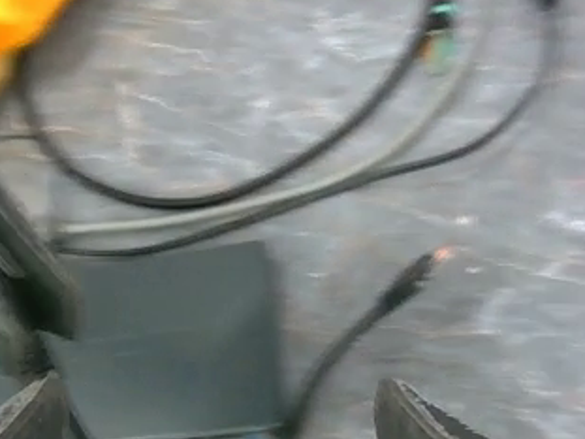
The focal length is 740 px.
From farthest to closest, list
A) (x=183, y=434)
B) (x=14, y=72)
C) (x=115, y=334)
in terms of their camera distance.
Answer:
(x=14, y=72), (x=115, y=334), (x=183, y=434)

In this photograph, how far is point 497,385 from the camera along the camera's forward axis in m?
0.36

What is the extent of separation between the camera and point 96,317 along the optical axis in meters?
0.38

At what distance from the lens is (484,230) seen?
0.40 metres

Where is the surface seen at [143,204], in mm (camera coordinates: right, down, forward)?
(-89, -9, 439)

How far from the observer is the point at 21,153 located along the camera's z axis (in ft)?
1.55

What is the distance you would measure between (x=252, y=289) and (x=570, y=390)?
0.526 ft

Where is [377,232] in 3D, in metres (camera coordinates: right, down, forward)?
(0.045, 0.008, 0.407)

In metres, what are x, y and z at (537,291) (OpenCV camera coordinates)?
(0.122, 0.037, 0.378)

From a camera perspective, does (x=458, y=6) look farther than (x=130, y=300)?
Yes

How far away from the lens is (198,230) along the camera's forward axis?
42.5 centimetres

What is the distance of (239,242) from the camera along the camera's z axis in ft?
1.37

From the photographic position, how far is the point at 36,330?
16.9cm

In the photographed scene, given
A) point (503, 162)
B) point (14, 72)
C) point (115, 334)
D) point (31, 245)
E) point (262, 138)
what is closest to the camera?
point (31, 245)

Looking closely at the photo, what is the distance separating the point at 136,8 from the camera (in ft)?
1.69

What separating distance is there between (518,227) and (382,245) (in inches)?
2.76

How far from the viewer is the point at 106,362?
36.8cm

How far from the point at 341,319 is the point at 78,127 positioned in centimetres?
21.8

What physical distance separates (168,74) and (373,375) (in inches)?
9.44

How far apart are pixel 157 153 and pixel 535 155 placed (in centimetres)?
21.8

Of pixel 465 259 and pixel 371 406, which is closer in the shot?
pixel 371 406

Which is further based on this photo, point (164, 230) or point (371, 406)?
point (164, 230)

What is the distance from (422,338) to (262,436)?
0.10 metres
